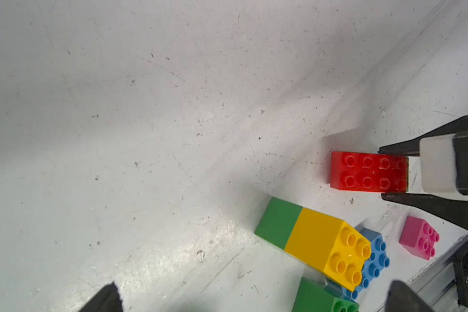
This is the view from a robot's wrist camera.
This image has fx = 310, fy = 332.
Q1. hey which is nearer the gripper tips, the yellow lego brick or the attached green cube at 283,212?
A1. Of the yellow lego brick and the attached green cube at 283,212, the one with less distance to the fingertips is the yellow lego brick.

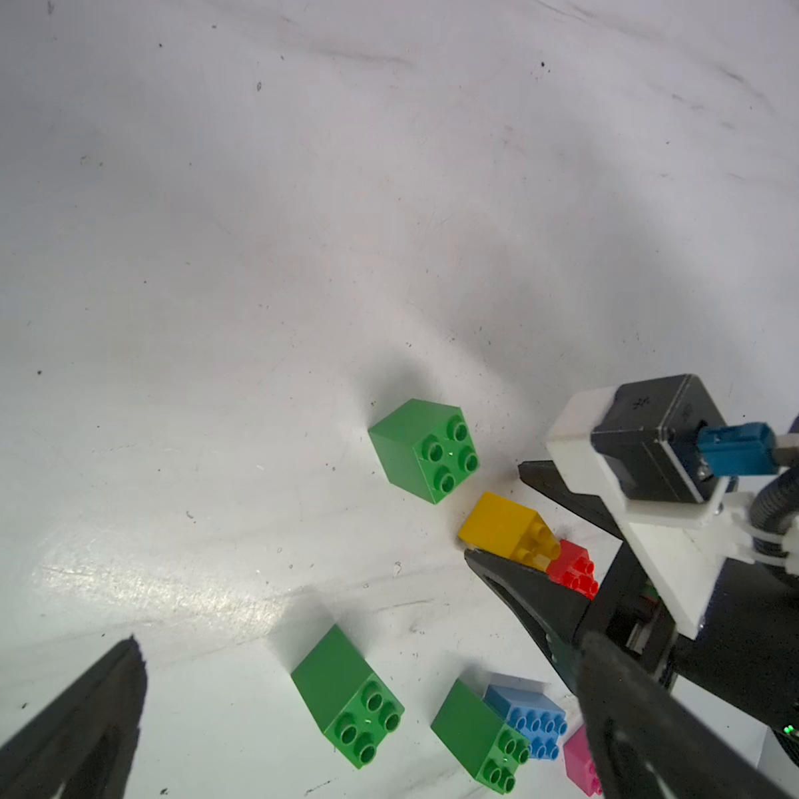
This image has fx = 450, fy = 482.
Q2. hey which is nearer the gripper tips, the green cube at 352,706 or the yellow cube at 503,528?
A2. Of the green cube at 352,706 and the yellow cube at 503,528, the one with less distance to the fingertips is the green cube.

